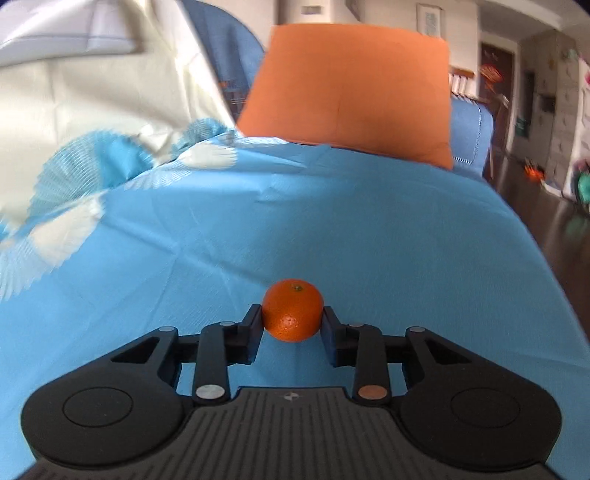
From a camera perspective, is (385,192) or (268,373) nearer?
(268,373)

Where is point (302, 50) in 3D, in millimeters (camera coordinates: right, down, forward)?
(27, -533, 607)

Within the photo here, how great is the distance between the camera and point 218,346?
0.080 meters

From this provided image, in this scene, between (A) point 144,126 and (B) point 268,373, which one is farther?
(A) point 144,126

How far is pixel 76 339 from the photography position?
125mm

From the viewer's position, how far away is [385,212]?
0.269 m

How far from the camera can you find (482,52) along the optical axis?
2.448 metres

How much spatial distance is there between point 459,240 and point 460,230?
2.3 centimetres

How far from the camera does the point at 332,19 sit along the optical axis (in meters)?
1.602

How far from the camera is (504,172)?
2.071 meters

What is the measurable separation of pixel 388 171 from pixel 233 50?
0.550 meters

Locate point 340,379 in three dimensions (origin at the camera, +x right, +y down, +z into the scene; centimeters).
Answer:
(2.3, 6.3, 12.2)

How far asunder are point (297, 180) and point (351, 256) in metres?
0.165

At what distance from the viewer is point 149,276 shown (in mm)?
180

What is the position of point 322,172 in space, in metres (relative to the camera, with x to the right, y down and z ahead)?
(0.041, -0.102, 0.364)

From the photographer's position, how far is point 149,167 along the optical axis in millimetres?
418

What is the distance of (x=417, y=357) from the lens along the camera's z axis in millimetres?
71

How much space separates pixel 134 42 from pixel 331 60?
47.1cm

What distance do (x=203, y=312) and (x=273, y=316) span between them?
0.057 m

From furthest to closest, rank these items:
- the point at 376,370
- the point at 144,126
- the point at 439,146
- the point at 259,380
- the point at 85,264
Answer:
the point at 439,146
the point at 144,126
the point at 85,264
the point at 259,380
the point at 376,370

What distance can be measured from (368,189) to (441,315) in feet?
0.662

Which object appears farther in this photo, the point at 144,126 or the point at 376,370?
the point at 144,126

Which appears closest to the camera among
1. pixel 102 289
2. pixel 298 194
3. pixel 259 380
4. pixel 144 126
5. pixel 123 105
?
pixel 259 380
